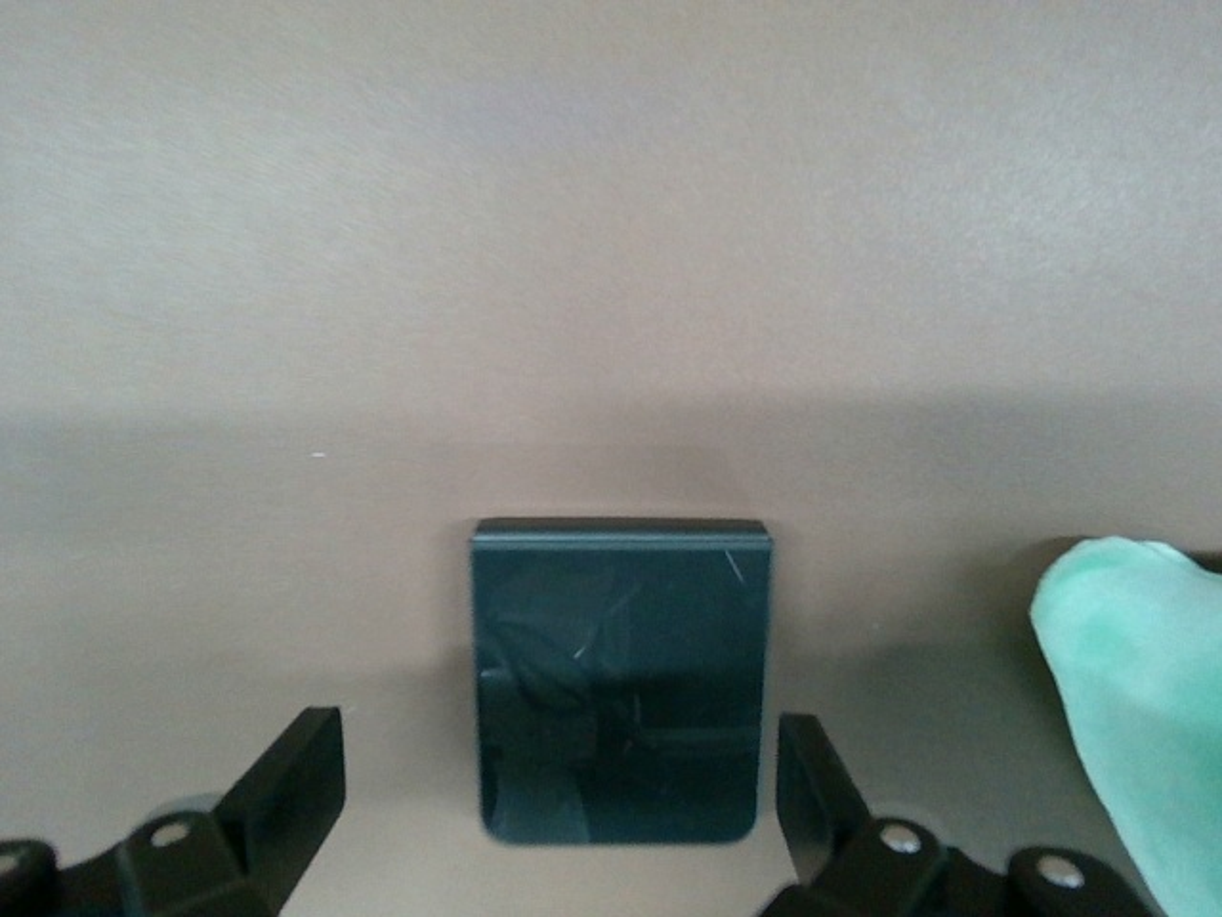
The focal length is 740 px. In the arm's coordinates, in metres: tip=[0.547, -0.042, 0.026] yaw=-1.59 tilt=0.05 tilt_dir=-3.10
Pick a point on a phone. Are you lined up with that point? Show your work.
Phone: at (621, 679)
Where the gripper would land: (570, 699)
Error right in the image ≈ 0.013 m
Error up in the image ≈ 0.004 m
Image right, in the arm's axes = (cos(yaw), sin(yaw)) = (cos(-1.59), sin(-1.59)) = (-0.019, -1.000)
Image up, in the arm's axes = (-sin(yaw), cos(yaw)) = (1.000, -0.019)
Move = error right × image right + error up × image up = 0.013 × (-0.019, -1.000) + 0.004 × (1.000, -0.019) = (0.004, -0.013) m
Target = tip + move = (0.547, -0.042) + (0.004, -0.013) = (0.551, -0.055) m
Length of the move = √(0.004² + (-0.013)²) = 0.014 m
Lined up (within 0.02 m)? 0.014 < 0.02, so yes
